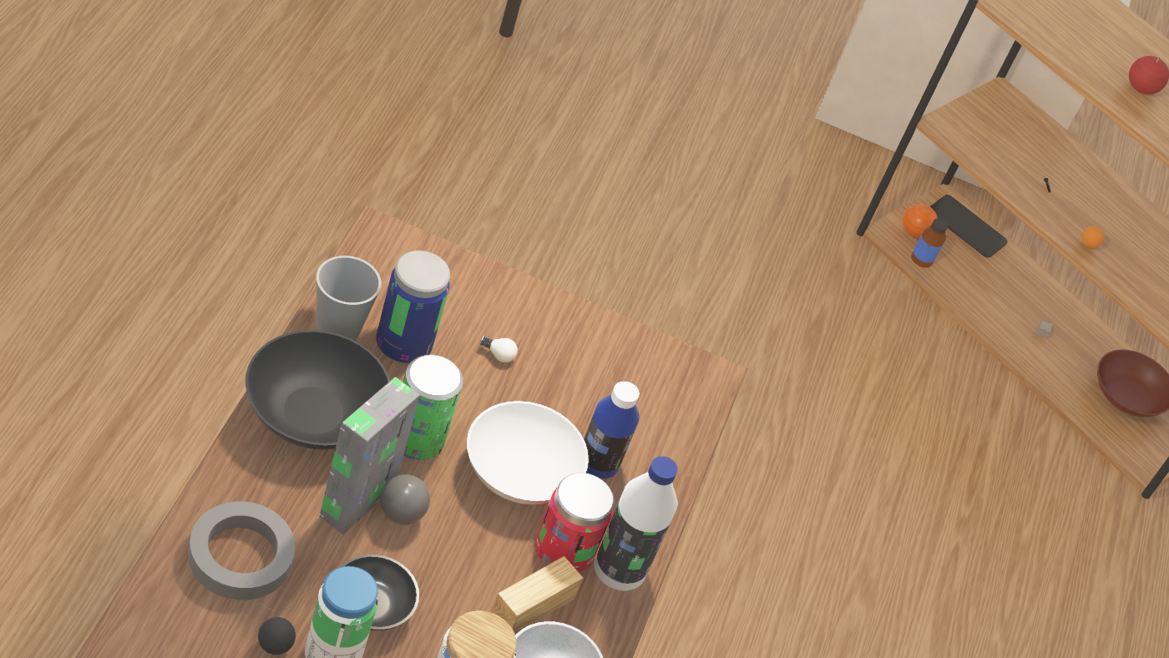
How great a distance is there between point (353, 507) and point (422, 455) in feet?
0.463

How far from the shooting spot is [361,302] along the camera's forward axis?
241.7 cm

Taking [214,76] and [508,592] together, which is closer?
[508,592]

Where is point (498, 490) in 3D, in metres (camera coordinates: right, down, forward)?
(-0.099, 0.185, 2.341)

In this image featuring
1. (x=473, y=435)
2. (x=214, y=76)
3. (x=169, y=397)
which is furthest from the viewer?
(x=214, y=76)

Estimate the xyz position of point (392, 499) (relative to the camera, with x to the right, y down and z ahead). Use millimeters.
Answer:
(-216, 192, 2294)

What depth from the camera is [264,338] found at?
350.5 cm

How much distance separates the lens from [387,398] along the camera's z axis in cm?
221.8

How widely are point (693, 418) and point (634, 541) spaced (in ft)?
0.999

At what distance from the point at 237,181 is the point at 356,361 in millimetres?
1383

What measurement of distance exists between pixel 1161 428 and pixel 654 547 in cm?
186.6

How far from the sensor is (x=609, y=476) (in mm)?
2444

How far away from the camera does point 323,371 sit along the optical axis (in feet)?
7.988

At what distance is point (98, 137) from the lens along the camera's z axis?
3720 mm

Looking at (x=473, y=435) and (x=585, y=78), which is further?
(x=585, y=78)

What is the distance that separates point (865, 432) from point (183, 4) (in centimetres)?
156.4

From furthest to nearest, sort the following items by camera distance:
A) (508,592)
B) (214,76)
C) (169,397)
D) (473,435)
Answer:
(214,76) > (169,397) > (473,435) > (508,592)

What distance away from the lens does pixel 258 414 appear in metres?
2.323

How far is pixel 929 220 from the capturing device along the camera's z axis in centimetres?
400.0

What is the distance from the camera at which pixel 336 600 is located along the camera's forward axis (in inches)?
82.18

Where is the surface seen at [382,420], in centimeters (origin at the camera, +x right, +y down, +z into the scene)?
(-21.7, 9.8, 219.7)

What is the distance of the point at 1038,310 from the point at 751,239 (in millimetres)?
582
